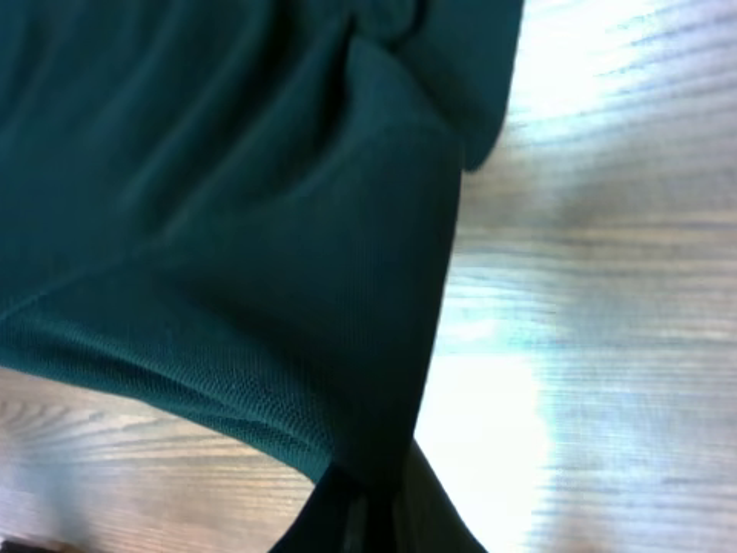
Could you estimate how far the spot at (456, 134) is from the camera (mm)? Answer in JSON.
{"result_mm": 285}

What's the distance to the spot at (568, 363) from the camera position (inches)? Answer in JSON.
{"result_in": 12.1}

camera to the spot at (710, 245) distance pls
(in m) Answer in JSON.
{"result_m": 0.261}

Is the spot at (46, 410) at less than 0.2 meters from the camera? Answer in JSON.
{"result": false}

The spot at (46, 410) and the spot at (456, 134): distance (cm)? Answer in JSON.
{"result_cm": 50.0}

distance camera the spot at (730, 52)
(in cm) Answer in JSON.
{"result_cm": 23.3}

